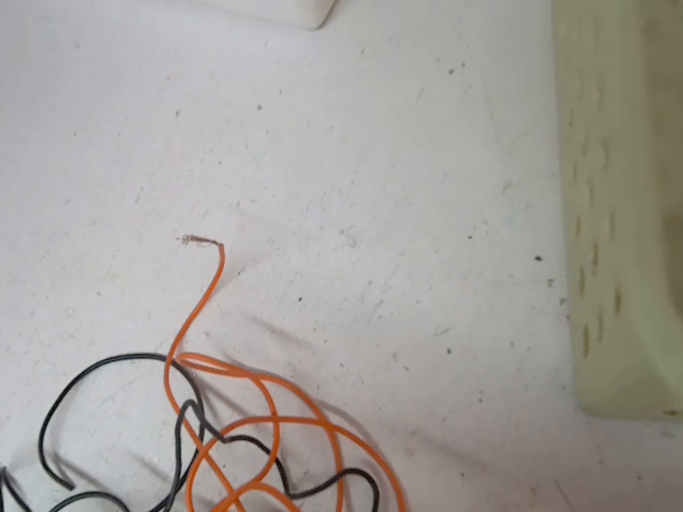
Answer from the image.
distance camera point x=315, y=253
Reply in plain English. -> In camera coordinates, point x=315, y=253 has a depth of 19.7 cm.
What's the distance to point x=615, y=1 from the camera position? Reply in plain English. -> Point x=615, y=1 sits 11.5 cm from the camera.
Tell me the distance from the camera to point x=475, y=446. Reply in plain English. -> From the viewpoint of this photo, point x=475, y=446 is 16.7 cm away.
Quick one: depth of point x=372, y=286? Reply in plain English. -> The estimated depth of point x=372, y=286 from the camera is 18.9 cm.
is point x=300, y=368 further away than 40 cm from cam -> no
What's the z-distance of point x=310, y=57 from the camera? Reply in plain English. -> Measured from the camera, point x=310, y=57 is 22.8 cm away.
Point x=490, y=356 — depth? Reply in plain English. -> The estimated depth of point x=490, y=356 from the camera is 17.6 cm.
What's the straight distance from point x=475, y=446 over to point x=300, y=368? Reply in plain English. -> The straight-line distance between point x=475, y=446 and point x=300, y=368 is 5.8 cm.
